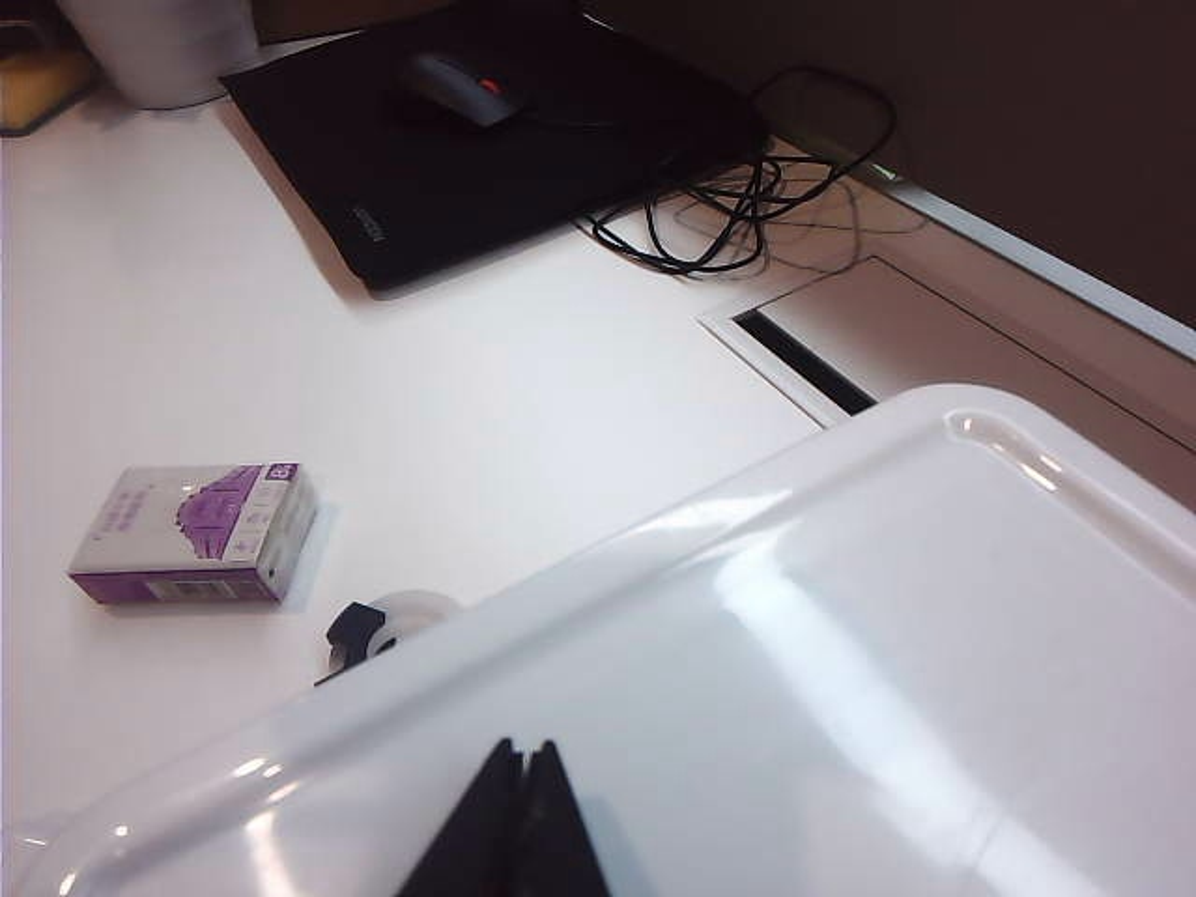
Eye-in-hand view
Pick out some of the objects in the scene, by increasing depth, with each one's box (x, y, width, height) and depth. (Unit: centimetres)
1. white tape roll: [366, 591, 96, 67], 31.3 cm
2. white purple box: [69, 463, 247, 141], 32.6 cm
3. black cable: [581, 65, 316, 212], 51.5 cm
4. black mouse pad: [224, 4, 542, 286], 52.0 cm
5. black computer mouse: [398, 52, 129, 75], 57.1 cm
6. white cup: [58, 0, 202, 108], 67.1 cm
7. yellow sponge: [0, 50, 97, 86], 70.7 cm

